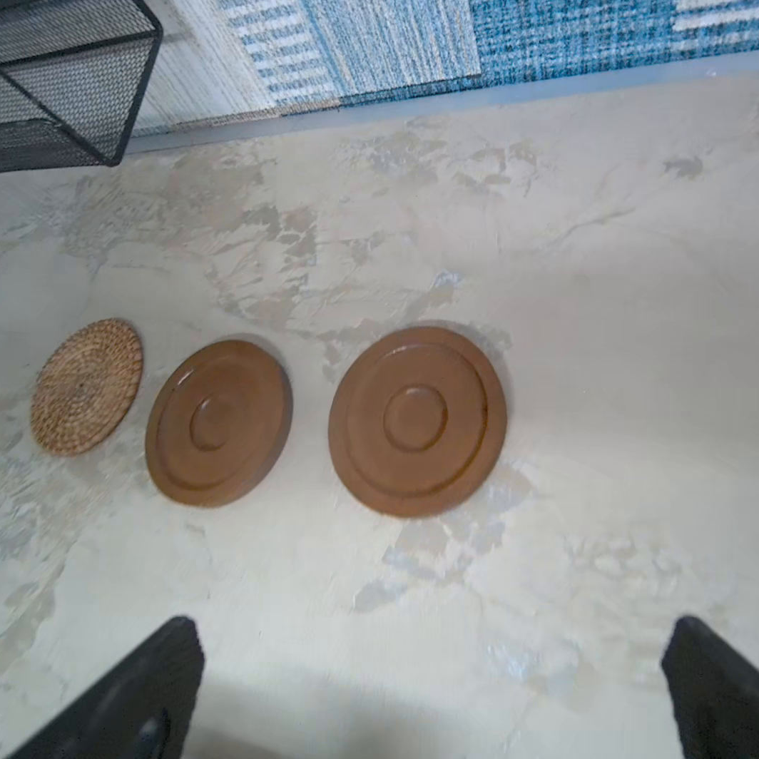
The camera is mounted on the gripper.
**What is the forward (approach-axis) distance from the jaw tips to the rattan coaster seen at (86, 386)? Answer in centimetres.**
27.9

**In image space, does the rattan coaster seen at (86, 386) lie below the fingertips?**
no

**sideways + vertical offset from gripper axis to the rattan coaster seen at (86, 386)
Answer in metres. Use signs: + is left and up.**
[+0.271, -0.092]

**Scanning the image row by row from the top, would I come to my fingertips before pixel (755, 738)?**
yes

